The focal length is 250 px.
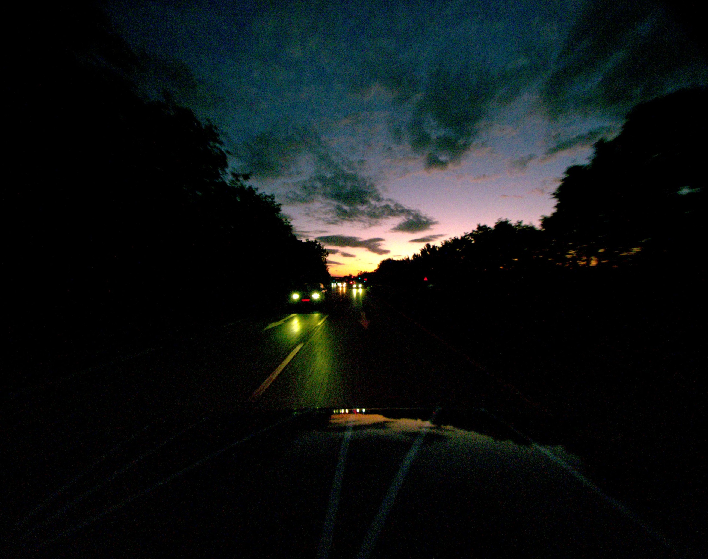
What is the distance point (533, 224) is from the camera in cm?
2407

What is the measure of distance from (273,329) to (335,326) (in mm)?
2345

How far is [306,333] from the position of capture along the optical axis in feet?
27.4

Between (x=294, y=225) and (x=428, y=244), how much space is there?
3451cm

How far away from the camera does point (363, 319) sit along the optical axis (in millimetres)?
11104

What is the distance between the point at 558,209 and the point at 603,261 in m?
5.23

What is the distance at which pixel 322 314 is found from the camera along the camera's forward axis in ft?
43.7

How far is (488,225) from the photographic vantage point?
34243 mm

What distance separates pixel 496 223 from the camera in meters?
31.9

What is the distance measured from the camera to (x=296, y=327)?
9561 mm

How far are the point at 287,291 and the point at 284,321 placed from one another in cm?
2966

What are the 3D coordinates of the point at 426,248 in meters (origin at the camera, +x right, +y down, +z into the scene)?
(17.07, -8.01, 59.69)

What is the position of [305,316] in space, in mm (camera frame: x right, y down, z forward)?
(-2573, 1753, 12816)

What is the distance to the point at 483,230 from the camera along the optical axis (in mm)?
34085

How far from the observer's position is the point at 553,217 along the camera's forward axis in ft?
65.4

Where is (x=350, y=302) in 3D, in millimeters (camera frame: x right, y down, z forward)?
(-385, 1666, 20905)
